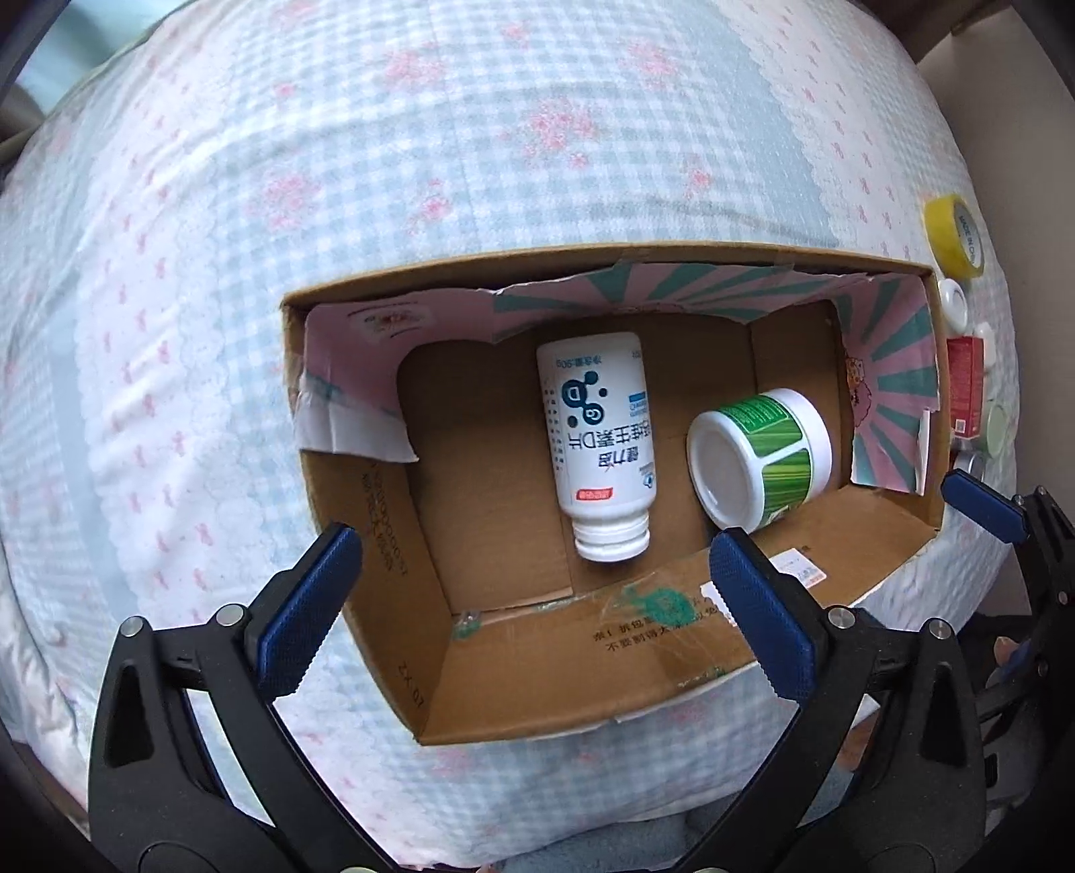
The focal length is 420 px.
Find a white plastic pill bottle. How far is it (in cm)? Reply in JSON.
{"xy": [595, 398], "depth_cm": 17.1}
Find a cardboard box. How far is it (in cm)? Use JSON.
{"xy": [557, 644], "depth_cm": 17.2}
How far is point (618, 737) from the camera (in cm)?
22.9
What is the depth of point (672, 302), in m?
0.19
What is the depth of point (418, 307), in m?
0.14
